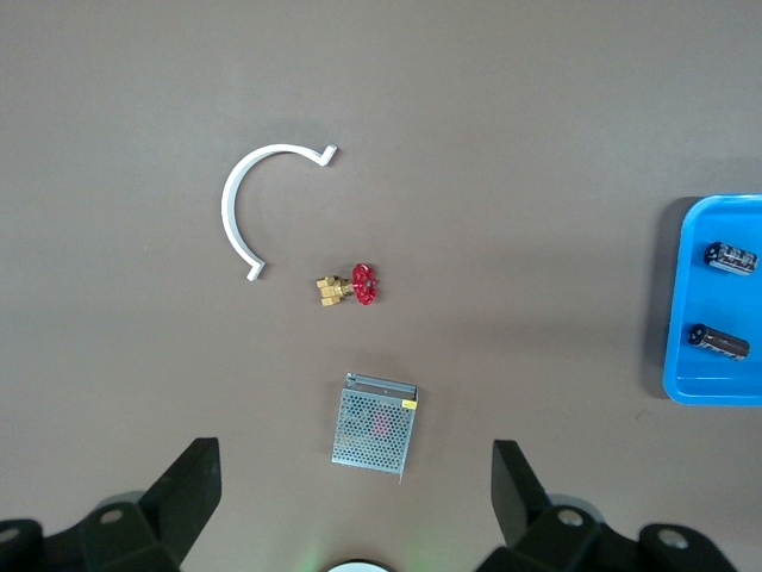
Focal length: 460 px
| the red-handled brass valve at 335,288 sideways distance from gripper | 5 cm to the left |
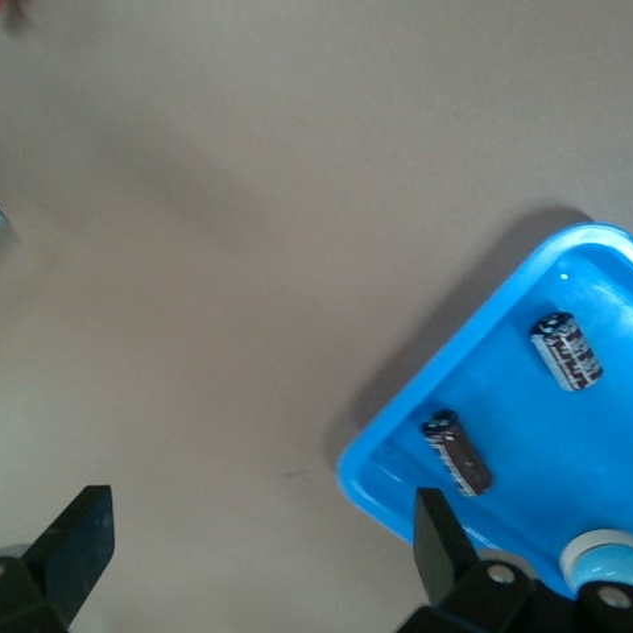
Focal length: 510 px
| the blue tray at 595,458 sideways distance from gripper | 24 cm to the right |
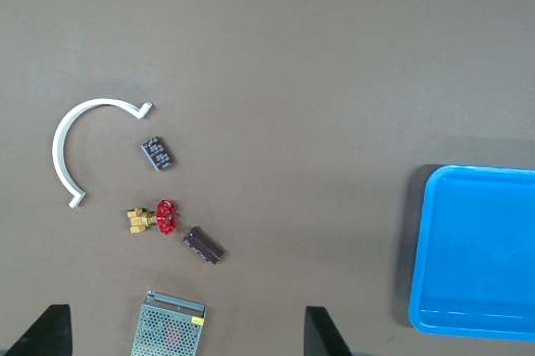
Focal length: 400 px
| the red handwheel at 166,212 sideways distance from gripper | 6 cm to the left |
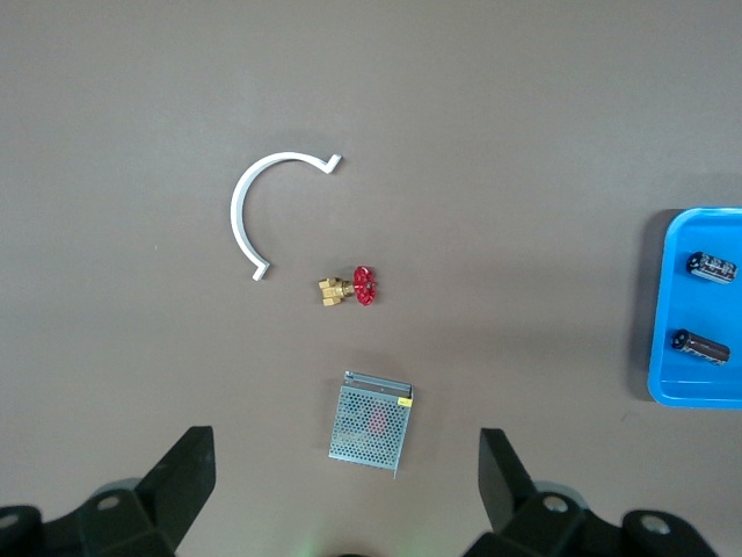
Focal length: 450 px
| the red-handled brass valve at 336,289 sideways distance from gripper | 4 cm to the left |
